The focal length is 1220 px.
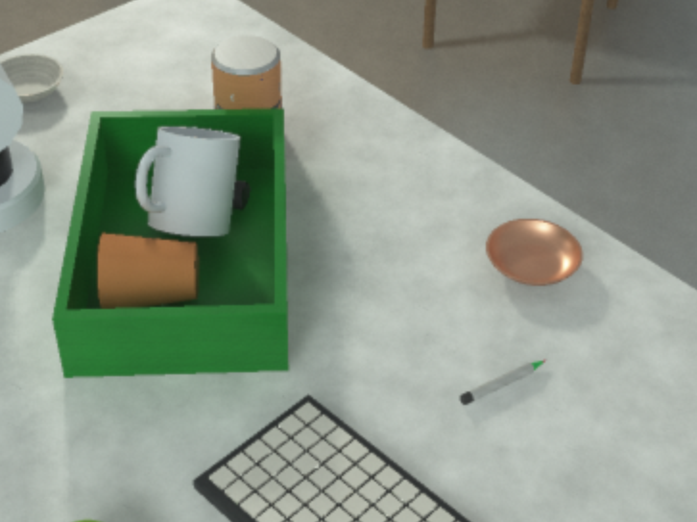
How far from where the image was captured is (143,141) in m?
1.285

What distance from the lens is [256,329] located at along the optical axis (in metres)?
1.071

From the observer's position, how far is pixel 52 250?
4.014 ft

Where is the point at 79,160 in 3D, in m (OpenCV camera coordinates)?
(-0.292, -0.110, 1.329)

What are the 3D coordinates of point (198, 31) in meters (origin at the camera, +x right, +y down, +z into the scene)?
(-0.188, -0.288, 1.521)

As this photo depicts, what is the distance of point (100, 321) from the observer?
105.5 cm

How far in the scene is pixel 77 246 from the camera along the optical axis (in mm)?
1119

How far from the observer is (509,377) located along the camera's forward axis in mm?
1096

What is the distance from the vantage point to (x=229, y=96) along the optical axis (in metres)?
1.291

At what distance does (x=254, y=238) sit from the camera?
4.052ft

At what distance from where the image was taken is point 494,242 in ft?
4.000

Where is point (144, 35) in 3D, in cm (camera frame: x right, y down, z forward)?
(-25.4, -28.1, 151.3)
